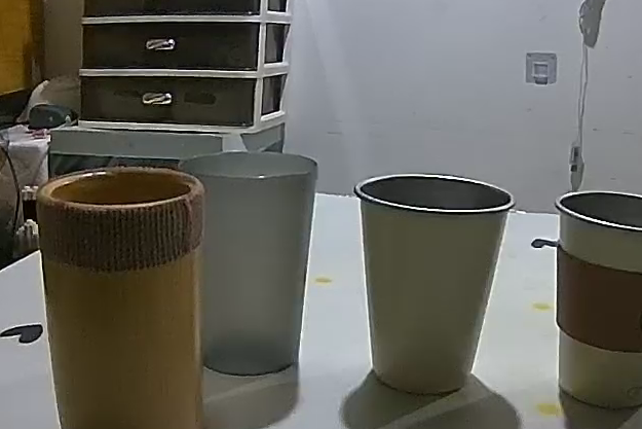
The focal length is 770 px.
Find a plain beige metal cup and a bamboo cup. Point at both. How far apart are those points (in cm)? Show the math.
Plain beige metal cup: pixel (431, 285), depth ≈ 35.7 cm
Bamboo cup: pixel (120, 316), depth ≈ 27.1 cm
Gap in the image plane ≈ 11.9 cm
Depth gap = 35.7 - 27.1 = 8.6 cm
Straight-line distance = sqrt(gap in the image plane^2 + depth gap^2) = sqrt(11.9^2 + 8.6^2) = 14.7 cm
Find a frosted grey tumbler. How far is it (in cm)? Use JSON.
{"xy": [252, 275], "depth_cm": 37.2}
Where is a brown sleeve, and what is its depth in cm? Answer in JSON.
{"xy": [627, 311], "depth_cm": 34.9}
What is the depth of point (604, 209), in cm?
38.8
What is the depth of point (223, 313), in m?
0.376
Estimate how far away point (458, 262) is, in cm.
35.4
